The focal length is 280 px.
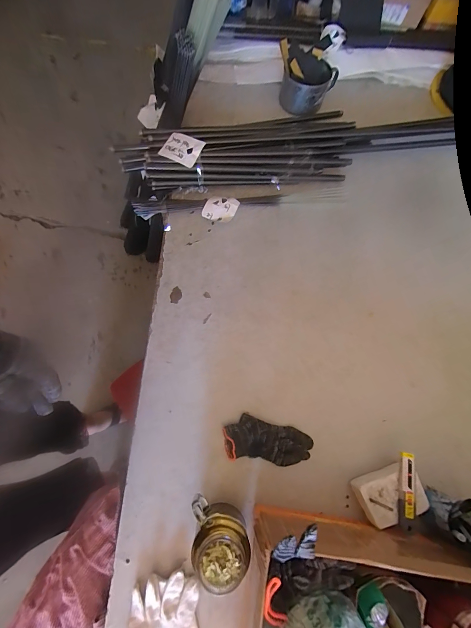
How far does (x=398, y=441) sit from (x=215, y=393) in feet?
1.25

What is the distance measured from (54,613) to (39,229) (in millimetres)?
1376

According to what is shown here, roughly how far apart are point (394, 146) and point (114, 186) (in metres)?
1.23

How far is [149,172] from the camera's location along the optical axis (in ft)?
2.23

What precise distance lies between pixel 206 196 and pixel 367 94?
0.65 m

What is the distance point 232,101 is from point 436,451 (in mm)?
1048

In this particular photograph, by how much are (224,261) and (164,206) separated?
0.20m

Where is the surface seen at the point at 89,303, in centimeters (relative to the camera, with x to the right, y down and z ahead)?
(-59.6, -4.2, 114.4)

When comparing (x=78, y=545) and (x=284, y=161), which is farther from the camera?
(x=284, y=161)

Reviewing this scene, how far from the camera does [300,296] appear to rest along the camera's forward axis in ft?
2.20

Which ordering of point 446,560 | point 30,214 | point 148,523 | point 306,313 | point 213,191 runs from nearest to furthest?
point 446,560
point 148,523
point 306,313
point 213,191
point 30,214

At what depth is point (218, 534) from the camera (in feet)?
1.34

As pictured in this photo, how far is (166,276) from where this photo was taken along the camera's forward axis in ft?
2.18

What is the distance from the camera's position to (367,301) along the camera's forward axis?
2.159 ft

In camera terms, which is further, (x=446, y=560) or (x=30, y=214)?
(x=30, y=214)

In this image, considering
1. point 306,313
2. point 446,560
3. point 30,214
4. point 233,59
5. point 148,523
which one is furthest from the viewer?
point 30,214

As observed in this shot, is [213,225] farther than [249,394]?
Yes

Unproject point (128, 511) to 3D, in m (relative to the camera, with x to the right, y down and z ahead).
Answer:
(-0.195, 0.359, 0.512)

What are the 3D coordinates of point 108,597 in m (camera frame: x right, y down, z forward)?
(-0.214, 0.479, 0.475)

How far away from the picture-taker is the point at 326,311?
65.6 centimetres

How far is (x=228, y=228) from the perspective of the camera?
0.71m

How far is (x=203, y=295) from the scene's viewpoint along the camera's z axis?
657 millimetres

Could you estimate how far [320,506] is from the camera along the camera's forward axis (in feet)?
1.75
